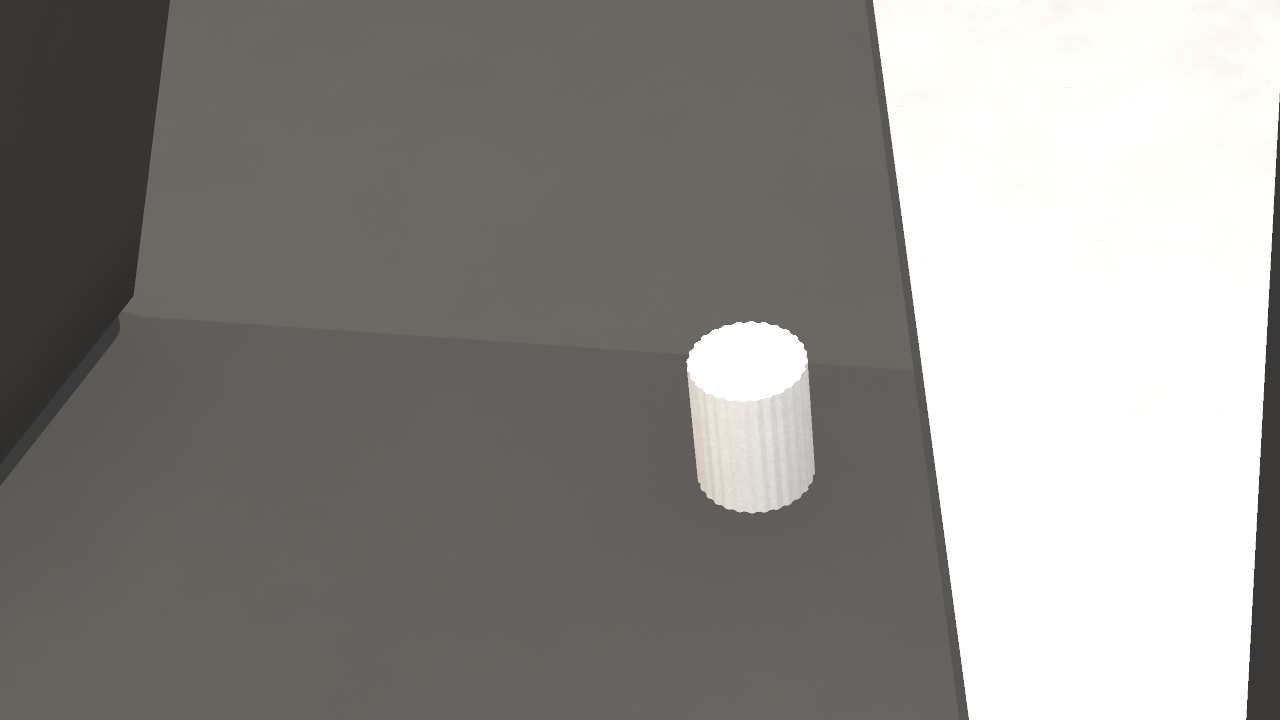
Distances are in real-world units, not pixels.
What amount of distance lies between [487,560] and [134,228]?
0.11 metres

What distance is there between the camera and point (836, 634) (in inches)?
25.54

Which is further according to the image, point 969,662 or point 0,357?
point 969,662

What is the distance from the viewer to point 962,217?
2130mm

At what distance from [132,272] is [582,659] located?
147 millimetres

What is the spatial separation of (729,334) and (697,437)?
0.072ft

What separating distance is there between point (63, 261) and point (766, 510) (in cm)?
15.2

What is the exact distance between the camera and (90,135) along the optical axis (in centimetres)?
65.8

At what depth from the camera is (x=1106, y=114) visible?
219.9 cm

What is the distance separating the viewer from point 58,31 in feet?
2.02

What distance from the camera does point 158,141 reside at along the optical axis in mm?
788

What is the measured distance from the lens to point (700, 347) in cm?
66.9

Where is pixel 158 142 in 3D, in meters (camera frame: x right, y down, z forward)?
(-0.114, -0.052, 0.788)

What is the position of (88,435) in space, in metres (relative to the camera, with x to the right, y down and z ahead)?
(-0.118, 0.016, 0.711)

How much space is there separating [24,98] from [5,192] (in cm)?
2.2

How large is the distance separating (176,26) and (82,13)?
20.1 cm

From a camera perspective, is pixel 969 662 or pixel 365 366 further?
pixel 969 662

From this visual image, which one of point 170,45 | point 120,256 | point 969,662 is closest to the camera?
point 120,256

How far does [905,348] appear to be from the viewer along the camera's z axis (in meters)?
0.71

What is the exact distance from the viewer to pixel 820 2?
0.81 m

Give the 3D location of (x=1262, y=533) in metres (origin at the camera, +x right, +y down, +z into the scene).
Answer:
(0.252, 0.070, 1.347)

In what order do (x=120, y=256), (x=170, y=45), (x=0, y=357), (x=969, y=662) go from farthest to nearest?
(x=969, y=662) > (x=170, y=45) > (x=120, y=256) > (x=0, y=357)
